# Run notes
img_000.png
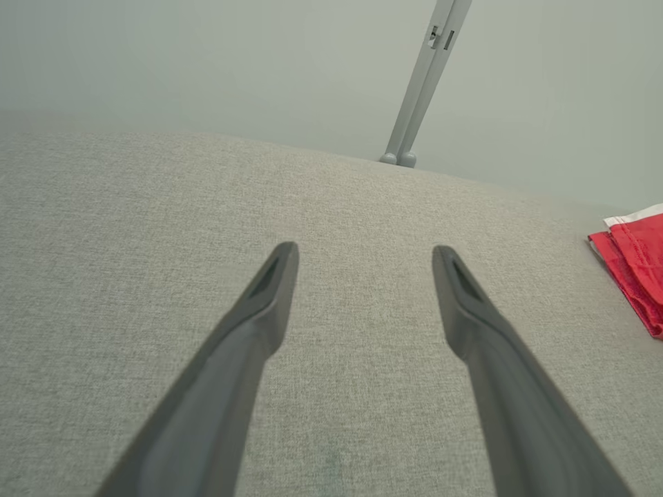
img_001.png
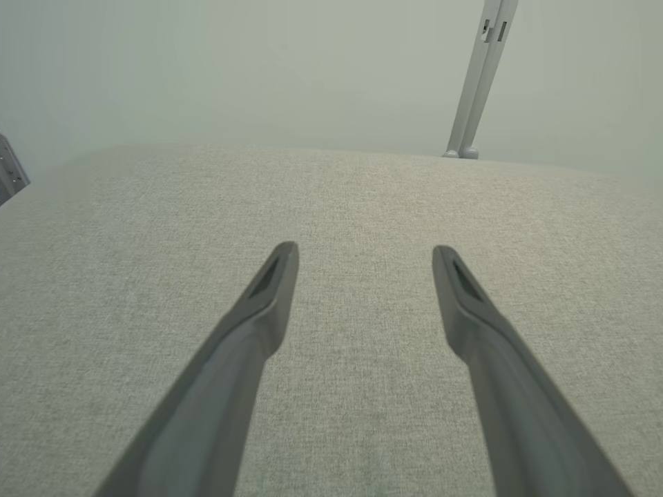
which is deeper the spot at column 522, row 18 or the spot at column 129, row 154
The spot at column 522, row 18 sits farther back.
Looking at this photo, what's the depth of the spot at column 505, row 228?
Close to 0.296 m.
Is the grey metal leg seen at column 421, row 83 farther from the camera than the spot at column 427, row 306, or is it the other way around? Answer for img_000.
The grey metal leg seen at column 421, row 83 is the farther one.
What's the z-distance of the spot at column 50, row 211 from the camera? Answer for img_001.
I'd estimate 0.307 m.
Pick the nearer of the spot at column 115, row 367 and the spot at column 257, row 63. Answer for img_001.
The spot at column 115, row 367 sits closer.
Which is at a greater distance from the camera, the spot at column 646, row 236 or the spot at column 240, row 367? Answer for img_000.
That would be the spot at column 646, row 236.
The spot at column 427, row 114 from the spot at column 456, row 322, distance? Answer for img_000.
Roughly 0.701 m in a straight line.
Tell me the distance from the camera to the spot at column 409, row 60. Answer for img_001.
Somewhere near 0.606 m.
